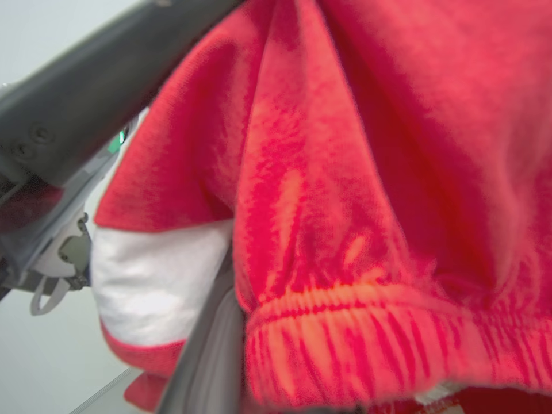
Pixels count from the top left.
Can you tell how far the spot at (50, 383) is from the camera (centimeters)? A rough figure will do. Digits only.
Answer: 53
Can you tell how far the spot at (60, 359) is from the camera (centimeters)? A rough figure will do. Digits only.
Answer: 54
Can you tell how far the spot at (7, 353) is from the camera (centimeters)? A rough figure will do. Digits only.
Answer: 48
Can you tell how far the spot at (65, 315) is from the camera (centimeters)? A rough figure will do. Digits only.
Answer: 54
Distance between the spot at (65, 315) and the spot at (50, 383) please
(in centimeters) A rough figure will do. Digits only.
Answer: 14
